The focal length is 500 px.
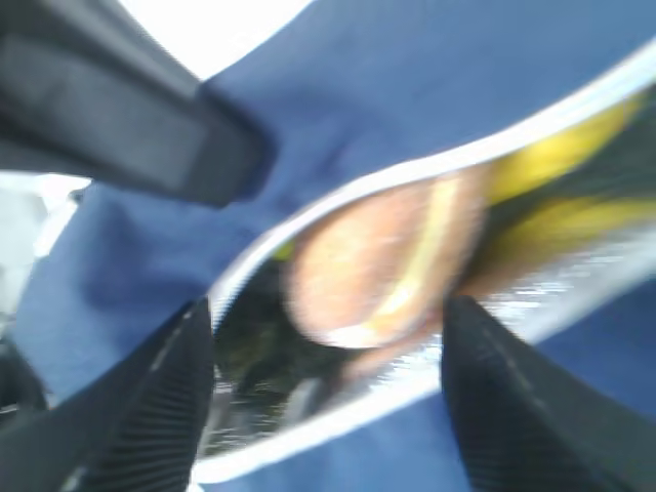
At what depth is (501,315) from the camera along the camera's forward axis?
0.531ft

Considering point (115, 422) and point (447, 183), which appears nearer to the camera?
point (115, 422)

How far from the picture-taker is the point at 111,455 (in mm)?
67

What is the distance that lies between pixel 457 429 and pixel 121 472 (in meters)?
0.069

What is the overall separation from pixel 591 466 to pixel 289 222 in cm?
10.5

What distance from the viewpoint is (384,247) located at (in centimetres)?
17.0

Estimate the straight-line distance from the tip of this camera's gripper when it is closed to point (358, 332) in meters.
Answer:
0.069

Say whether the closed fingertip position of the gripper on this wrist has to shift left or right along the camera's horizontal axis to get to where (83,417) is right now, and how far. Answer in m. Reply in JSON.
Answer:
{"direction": "left", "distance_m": 0.034}

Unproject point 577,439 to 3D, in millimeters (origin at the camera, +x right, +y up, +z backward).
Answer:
(32, -27, -66)

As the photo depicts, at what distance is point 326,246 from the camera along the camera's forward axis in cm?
17.2

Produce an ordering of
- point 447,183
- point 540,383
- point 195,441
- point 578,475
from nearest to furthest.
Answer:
point 578,475 < point 540,383 < point 195,441 < point 447,183

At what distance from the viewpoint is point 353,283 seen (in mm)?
177

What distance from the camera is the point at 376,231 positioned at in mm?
168

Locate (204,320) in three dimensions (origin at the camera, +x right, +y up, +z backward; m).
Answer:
(-0.028, -0.020, -0.111)

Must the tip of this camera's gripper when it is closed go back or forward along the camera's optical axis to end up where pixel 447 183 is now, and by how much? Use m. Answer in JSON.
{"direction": "forward", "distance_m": 0.045}

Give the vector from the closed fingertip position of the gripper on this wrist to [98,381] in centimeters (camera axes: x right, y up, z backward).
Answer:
(-3.7, 0.0, 3.8)

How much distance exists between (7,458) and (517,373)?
0.074 meters

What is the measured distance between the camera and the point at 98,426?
0.229 ft

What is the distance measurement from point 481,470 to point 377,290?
85mm

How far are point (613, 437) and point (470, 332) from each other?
0.115ft

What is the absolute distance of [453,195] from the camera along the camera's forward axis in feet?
0.549

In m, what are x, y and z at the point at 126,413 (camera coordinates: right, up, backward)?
(-0.029, -0.027, -0.073)

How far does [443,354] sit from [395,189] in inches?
2.52

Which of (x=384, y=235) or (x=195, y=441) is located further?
(x=384, y=235)

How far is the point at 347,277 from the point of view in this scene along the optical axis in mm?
175

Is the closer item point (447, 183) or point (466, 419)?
point (466, 419)

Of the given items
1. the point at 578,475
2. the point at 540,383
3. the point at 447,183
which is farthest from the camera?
the point at 447,183
